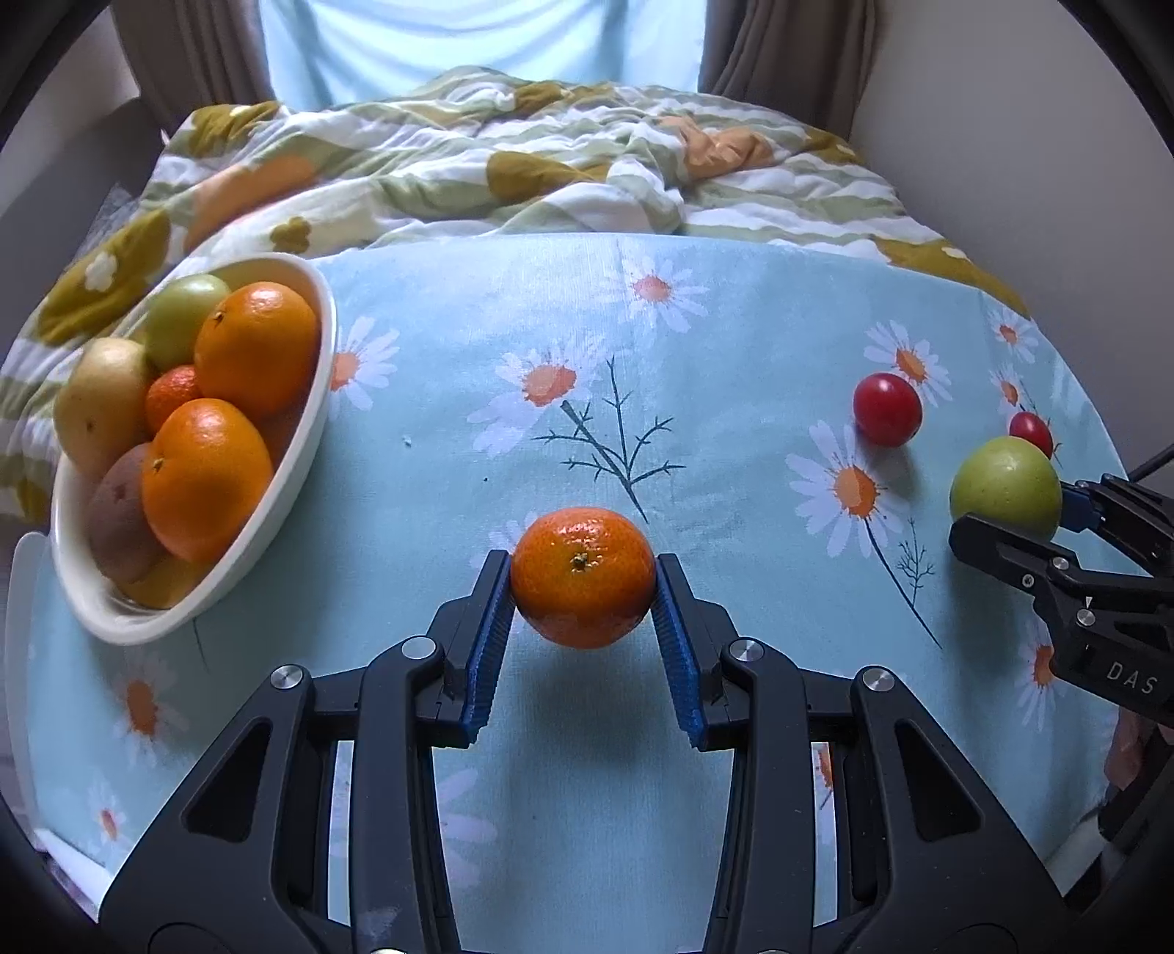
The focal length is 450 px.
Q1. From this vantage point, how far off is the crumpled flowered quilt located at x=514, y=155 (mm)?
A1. Approx. 534 millimeters.

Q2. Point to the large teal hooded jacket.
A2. Not in this picture.

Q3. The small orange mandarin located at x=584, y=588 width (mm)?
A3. Approx. 34 millimeters.

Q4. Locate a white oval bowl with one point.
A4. x=323, y=368

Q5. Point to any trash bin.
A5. Can't see any trash bin.

